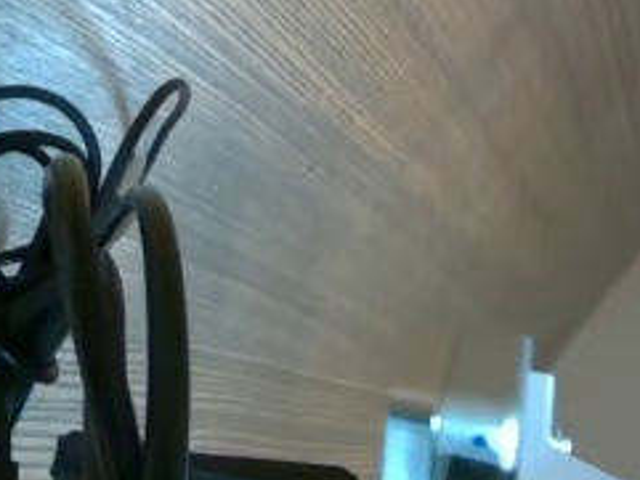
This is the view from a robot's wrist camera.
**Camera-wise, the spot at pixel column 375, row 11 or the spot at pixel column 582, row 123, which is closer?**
The spot at pixel column 375, row 11

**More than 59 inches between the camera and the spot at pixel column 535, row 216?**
No

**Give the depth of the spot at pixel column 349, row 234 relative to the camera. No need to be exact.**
18 inches

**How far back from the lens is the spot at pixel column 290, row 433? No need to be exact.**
21 inches

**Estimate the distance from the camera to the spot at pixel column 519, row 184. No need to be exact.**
23 inches

